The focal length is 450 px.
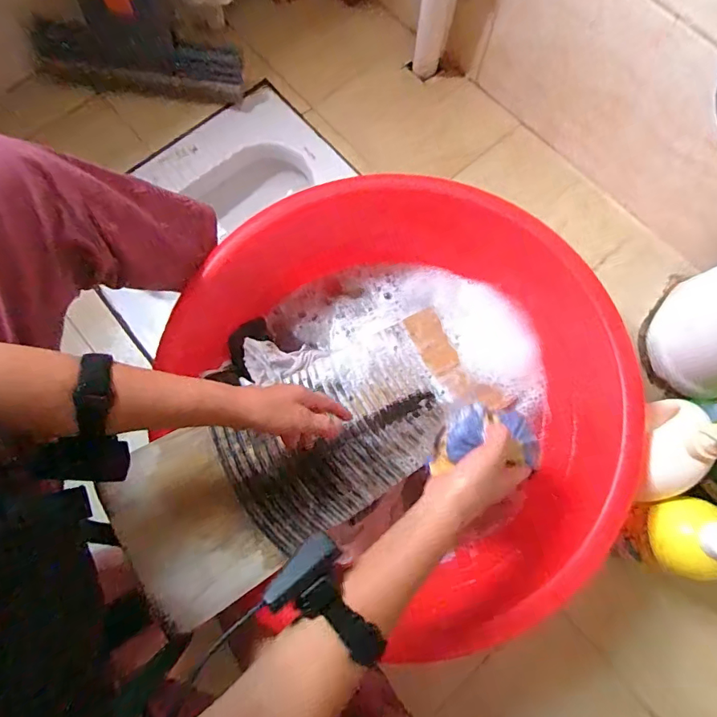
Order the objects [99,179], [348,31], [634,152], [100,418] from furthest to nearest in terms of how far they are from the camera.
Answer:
[348,31]
[634,152]
[99,179]
[100,418]

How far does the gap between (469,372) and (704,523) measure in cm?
32.4

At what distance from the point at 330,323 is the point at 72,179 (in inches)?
15.27

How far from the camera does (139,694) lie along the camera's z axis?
381mm

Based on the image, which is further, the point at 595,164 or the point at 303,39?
the point at 303,39

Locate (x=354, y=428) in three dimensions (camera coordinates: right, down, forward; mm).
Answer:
(-5, 91, 593)

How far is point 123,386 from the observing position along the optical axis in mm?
381

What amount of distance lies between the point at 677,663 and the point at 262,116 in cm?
113.2

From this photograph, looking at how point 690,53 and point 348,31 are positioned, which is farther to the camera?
point 348,31

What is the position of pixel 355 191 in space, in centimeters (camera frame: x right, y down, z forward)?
(-0.4, -22.8, 62.2)

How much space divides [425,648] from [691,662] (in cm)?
44.6

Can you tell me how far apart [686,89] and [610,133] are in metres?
0.132

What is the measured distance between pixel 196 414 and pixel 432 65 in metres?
0.827

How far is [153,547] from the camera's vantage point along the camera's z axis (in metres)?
0.465

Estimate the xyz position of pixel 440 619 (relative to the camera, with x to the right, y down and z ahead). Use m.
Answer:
(0.091, 0.291, 0.507)

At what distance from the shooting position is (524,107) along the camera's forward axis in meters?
0.831

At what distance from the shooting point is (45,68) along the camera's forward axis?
0.850m

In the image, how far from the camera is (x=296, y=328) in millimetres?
725

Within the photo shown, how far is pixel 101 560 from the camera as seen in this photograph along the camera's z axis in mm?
441

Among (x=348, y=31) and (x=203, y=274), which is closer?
(x=203, y=274)

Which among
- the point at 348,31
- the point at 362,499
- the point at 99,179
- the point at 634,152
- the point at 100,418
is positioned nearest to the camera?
the point at 100,418

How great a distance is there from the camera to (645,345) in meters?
0.740

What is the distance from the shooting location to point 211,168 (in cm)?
86.6
